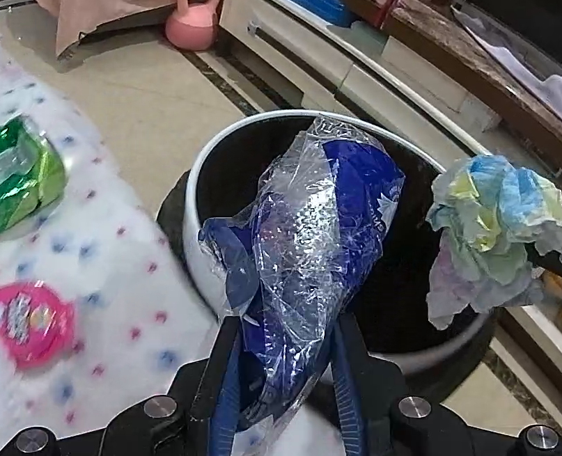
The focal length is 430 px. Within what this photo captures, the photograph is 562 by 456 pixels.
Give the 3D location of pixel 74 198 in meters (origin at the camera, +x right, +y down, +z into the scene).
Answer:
(-0.127, -0.017, 0.243)

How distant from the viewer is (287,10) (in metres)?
1.071

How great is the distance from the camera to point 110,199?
24.9 centimetres

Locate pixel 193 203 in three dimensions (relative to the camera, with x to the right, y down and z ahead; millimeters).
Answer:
(-47, -13, 227)

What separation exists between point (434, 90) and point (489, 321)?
775 mm

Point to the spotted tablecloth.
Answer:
[110, 319]

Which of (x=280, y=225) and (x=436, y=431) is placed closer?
(x=436, y=431)

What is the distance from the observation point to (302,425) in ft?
0.626

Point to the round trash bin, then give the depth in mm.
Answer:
(235, 134), 282 mm

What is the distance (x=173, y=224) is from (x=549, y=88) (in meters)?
0.823

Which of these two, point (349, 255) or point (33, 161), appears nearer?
point (349, 255)

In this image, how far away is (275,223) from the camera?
0.131 meters

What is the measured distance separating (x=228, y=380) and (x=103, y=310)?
0.451 feet

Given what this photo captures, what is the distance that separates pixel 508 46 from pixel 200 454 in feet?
3.511

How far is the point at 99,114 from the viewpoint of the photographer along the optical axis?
3.455 feet

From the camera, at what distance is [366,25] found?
101.5cm

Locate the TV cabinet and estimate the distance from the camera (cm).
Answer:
(347,68), 98.5 cm

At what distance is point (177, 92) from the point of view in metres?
1.202

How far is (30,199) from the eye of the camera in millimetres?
214

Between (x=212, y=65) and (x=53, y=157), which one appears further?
(x=212, y=65)

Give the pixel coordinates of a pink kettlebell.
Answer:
[193,16]

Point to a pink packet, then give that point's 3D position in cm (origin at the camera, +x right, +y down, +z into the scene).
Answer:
(5, 319), at (-13.0, 4.4, 17.1)
